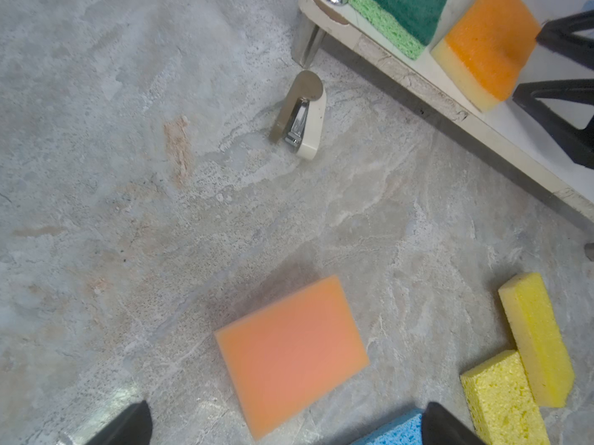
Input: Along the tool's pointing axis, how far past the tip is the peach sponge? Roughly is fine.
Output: Approx. 89 millimetres.
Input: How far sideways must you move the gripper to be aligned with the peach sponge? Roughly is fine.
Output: Maybe 7 millimetres to the right.
